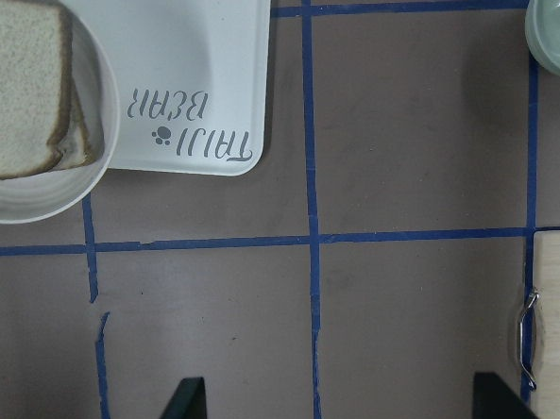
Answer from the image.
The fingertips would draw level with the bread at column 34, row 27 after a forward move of 22.5 cm.
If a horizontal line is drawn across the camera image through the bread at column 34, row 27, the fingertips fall below it.
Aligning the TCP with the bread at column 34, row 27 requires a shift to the left.
